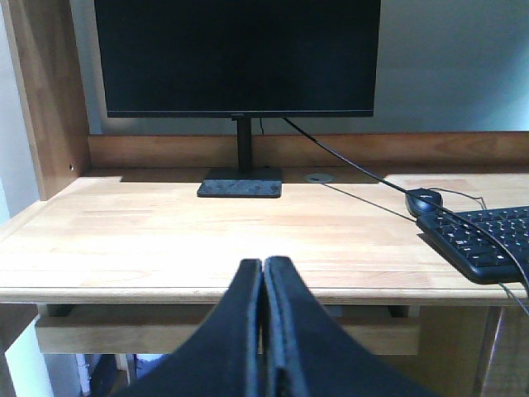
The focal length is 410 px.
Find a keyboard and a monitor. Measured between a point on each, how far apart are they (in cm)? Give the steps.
Keyboard: pixel (488, 243), depth ~ 57.5 cm
Monitor: pixel (236, 55), depth ~ 79.1 cm
Difference in the image plane ~ 49.3 cm
Depth difference = 79.1 - 57.5 = 21.6 cm
Straight-line distance = sqrt(difference in the image plane**2 + depth difference**2) = sqrt(49.3**2 + 21.6**2) = 53.8 cm
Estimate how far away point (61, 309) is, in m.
0.577
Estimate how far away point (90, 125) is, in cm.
101.3
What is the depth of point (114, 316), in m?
0.568
